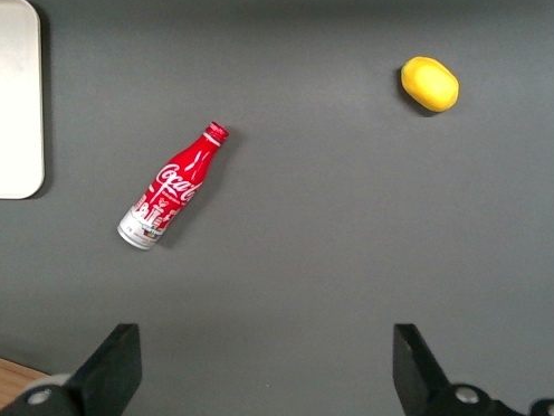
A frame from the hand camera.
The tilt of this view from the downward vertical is 7°.
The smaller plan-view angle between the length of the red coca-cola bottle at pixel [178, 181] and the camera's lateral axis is 50°.
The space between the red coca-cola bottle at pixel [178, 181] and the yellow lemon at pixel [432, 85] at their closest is 23.8 centimetres.
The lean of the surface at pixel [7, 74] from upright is 90°.
